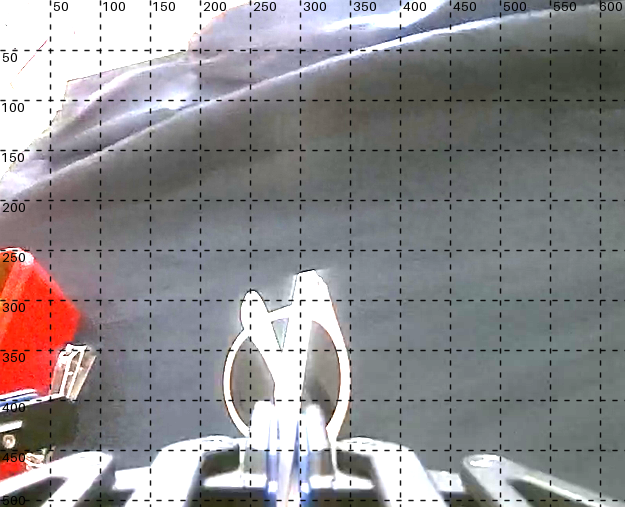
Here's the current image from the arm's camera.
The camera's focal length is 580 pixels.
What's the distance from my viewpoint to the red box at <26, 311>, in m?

0.307

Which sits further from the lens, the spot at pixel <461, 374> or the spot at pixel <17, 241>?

spot at pixel <17, 241>

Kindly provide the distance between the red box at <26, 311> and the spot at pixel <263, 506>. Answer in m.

0.267

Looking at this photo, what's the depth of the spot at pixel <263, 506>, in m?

0.090

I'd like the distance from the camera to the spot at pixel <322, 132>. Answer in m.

0.366

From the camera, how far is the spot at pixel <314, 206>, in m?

0.353

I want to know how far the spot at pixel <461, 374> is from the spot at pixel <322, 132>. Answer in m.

0.181

